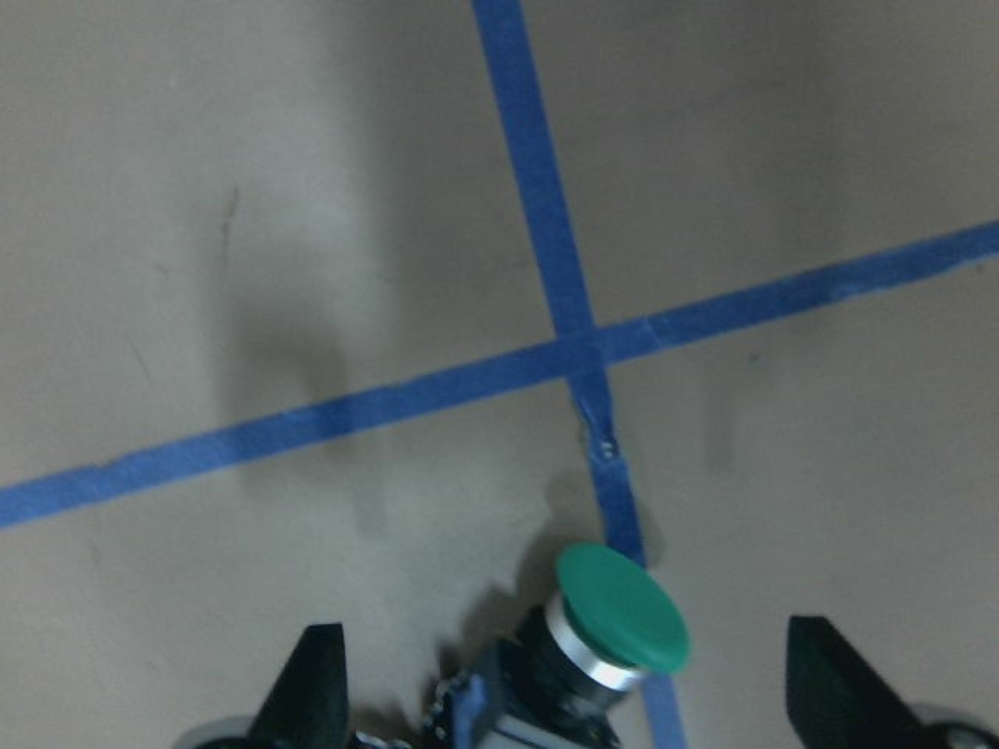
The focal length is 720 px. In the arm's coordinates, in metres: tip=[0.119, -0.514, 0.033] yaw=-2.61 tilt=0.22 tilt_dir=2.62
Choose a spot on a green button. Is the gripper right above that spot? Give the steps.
Green button: at (622, 615)
Where the gripper would land: (534, 545)
Gap right in the picture ≈ 0.017 m
Gap up in the picture ≈ -0.004 m
Picture right, in the arm's axes = (cos(yaw), sin(yaw)) = (cos(-2.61), sin(-2.61)) = (-0.862, -0.507)
Picture up, in the arm's axes = (-sin(yaw), cos(yaw)) = (0.507, -0.862)
Move = gap right × picture right + gap up × picture up = 0.017 × (-0.862, -0.507) + (-0.004) × (0.507, -0.862) = (-0.017, -0.005) m
New position = tip + move = (0.119, -0.514) + (-0.017, -0.005) = (0.102, -0.519) m
Length of the move = √((-0.017)² + (-0.005)²) = 0.018 m
Lined up (within 0.02 m)? 0.018 < 0.02, so yes
